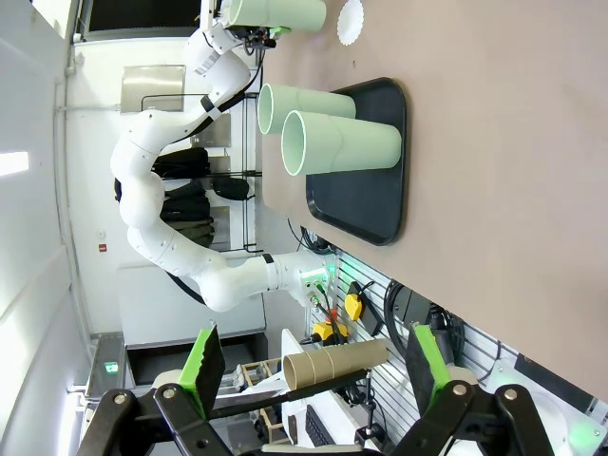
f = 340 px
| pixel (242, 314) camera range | 15.7 feet |
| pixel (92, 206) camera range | 12.7 feet |
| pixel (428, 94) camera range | 1.3 feet |
